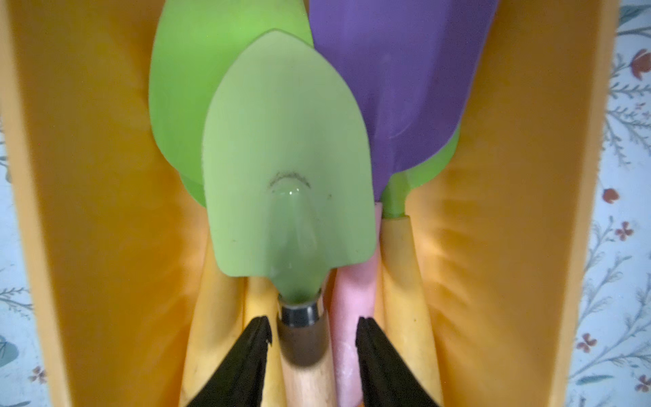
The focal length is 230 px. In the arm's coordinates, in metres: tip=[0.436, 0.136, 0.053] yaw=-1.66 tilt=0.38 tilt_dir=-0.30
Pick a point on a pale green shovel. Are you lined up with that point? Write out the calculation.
Pale green shovel: at (281, 158)
Spot straight below the gripper: (317, 329)
Offset right in the image ≈ -0.014 m
Offset up in the image ≈ 0.065 m
Image right, in the arm's axes = (cos(yaw), sin(yaw)) = (cos(-1.66), sin(-1.66)) = (-0.089, -0.996)
Image up, in the arm's axes = (-sin(yaw), cos(yaw)) = (0.996, -0.089)
Move = offset right · image right + offset up · image up = -0.014 · (-0.089, -0.996) + 0.065 · (0.996, -0.089) = (0.066, 0.008) m
Goal = tip + move = (0.436, 0.136) + (0.066, 0.008) = (0.502, 0.144) m
Length of the move = √(0.066² + 0.008²) = 0.066 m
Lined up (within 0.02 m)? 0.066 ≥ 0.02, so no
